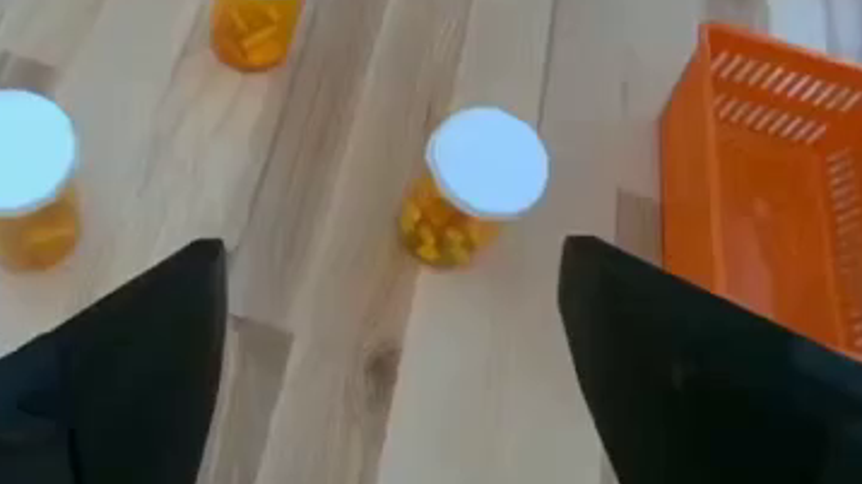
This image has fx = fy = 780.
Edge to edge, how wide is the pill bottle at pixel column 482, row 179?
~3.9 centimetres
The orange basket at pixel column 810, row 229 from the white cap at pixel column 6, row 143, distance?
~37.1 centimetres
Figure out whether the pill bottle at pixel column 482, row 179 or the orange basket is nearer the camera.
the pill bottle
